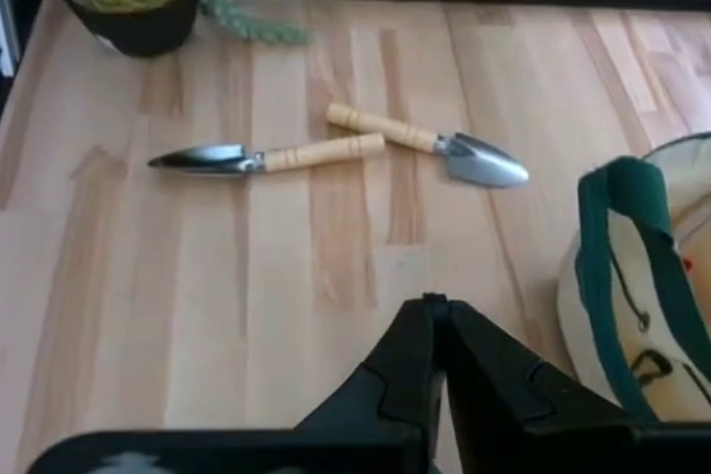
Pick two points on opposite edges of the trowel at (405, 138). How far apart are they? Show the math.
Physical size ≈ 17.2 cm
Edge pixels: (327, 112), (527, 179)
Size in pixels = sqrt((527 - 327)^2 + (179 - 112)^2) = 211 px
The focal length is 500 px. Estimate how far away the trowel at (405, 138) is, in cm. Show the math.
Distance from the camera = focal length * physical size / size in pixels = 500 * 17.2 / 211 = 40.8 cm
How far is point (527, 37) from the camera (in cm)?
49.6
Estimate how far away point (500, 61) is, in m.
0.473
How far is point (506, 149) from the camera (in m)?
0.422
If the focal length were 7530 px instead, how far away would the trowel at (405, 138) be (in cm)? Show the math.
Distance from the camera = focal length * physical size / size in pixels = 7530 * 17.2 / 211 = 613.8 cm
